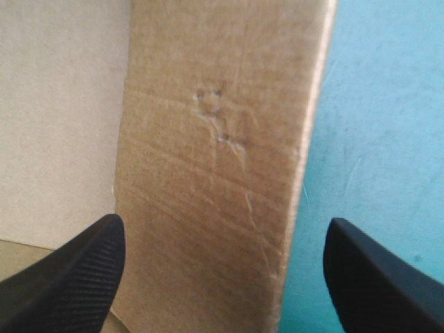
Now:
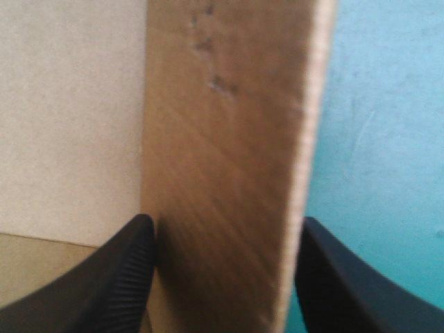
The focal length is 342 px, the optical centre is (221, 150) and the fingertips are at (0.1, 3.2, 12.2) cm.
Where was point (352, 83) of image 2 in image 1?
[344, 136]
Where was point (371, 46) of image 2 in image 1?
[358, 109]
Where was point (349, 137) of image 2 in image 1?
[342, 177]
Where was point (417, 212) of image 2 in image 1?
[398, 239]
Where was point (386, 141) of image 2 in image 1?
[370, 181]
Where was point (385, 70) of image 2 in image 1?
[368, 127]
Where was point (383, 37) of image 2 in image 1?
[367, 102]
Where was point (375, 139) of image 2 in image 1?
[362, 179]
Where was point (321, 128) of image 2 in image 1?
[319, 170]
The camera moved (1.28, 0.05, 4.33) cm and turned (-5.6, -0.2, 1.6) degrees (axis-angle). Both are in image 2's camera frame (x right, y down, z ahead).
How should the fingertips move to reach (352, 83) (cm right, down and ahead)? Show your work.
In image 1: (344, 136)
Lens distortion: small
Corrected for the turn = (344, 136) rotated by (5.6, 0.2, -1.6) degrees = (346, 99)
Disparity in y = 99 - 83 = 16 px
Pixels from centre = 99 - 150 = -51 px
Depth = (focal length * move down - pixels from centre * move ahead) / disparity = (342 * 0.05 - (-51) * 4.33) / 16 = (17.1 - (-220.83)) / 16 = 237.93 / 16 = 14.9 cm
Right of the camera = (x - centre x) * depth / focal length = (352 - 221) * 14.9 / 342 = 5.7 cm
Down from the camera = (y - centre y) * depth / focal length = (83 - 150) * 14.9 / 342 = -2.9 cm
From the fingertips = (right, down, depth) - fingertips = (5.7, -2.9, 14.9) - (0.1, 3.2, 12.2) = (5.6, -6.1, 2.7) cm
Between the fingers? no
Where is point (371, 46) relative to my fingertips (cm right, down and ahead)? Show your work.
In image 1: (358, 109)
Lens distortion: small
Corrected for the turn = (358, 109) rotated by (5.6, 0.2, -1.6) degrees = (360, 71)
Disparity in y = 71 - 46 = 25 px
Pixels from centre = 71 - 150 = -79 px
Depth = (focal length * move down - pixels from centre * move ahead) / disparity = (342 * 0.05 - (-79) * 4.33) / 25 = (17.1 - (-342.07)) / 25 = 359.17 / 25 = 14.4 cm
Right of the camera = (x - centre x) * depth / focal length = (371 - 221) * 14.4 / 342 = 6.3 cm
Down from the camera = (y - centre y) * depth / focal length = (46 - 150) * 14.4 / 342 = -4.4 cm
From the fingertips = (right, down, depth) - fingertips = (6.3, -4.4, 14.4) - (0.1, 3.2, 12.2) = (6.2, -7.6, 2.2) cm
Between the fingers? no
